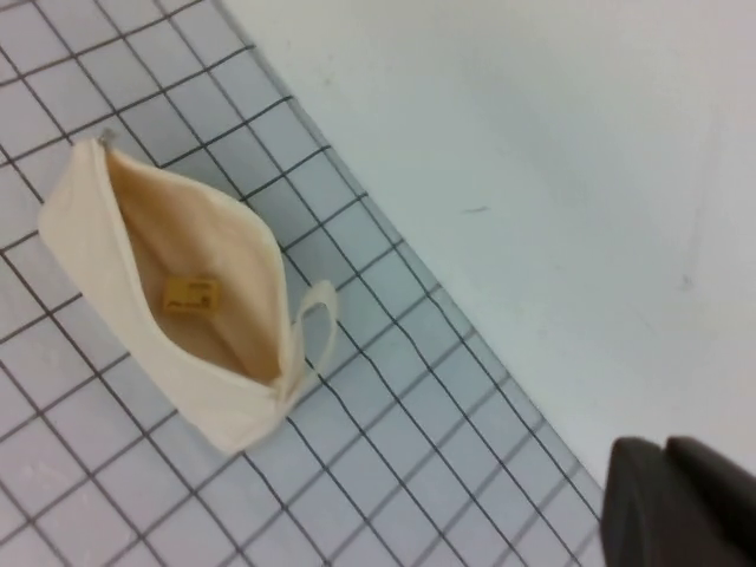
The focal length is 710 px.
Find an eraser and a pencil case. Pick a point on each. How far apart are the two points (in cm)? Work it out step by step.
Eraser: at (191, 297), depth ≈ 46.8 cm
Pencil case: at (226, 391), depth ≈ 38.7 cm
Gap across the image ≈ 6.4 cm
Depth gap = 46.8 - 38.7 = 8.1 cm
Straight-line distance = √(gap across the image² + depth gap²) = √(6.4² + 8.1²) = 10.3 cm
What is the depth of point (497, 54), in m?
0.41
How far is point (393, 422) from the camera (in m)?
0.54
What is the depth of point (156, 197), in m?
0.42
